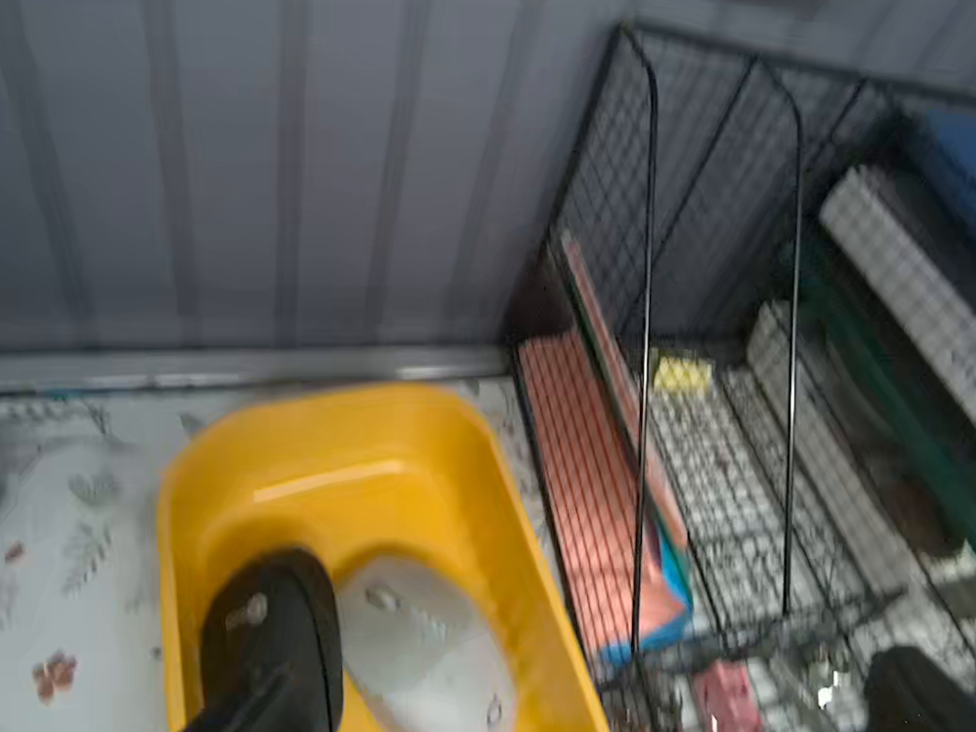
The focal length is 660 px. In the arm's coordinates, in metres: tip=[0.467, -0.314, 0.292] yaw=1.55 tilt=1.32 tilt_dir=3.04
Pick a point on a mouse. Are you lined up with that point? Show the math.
Mouse: at (422, 654)
Going straight down, the gripper lands: below the image
Offset right in the image ≈ -0.007 m
Offset up in the image ≈ 0.092 m
Image right, in the arm's axes = (cos(yaw), sin(yaw)) = (cos(1.55), sin(1.55)) = (0.021, 1.000)
Image up, in the arm's axes = (-sin(yaw), cos(yaw)) = (-1.000, 0.021)
Move = offset right × image right + offset up × image up = -0.007 × (0.021, 1.000) + 0.092 × (-1.000, 0.021) = (-0.092, -0.005) m
Target = tip + move = (0.467, -0.314) + (-0.092, -0.005) = (0.375, -0.319) m
Distance to move = √((-0.092)² + (-0.005)²) = 0.092 m
Lined up (within 0.02 m)? 0.092 ≥ 0.02, so no
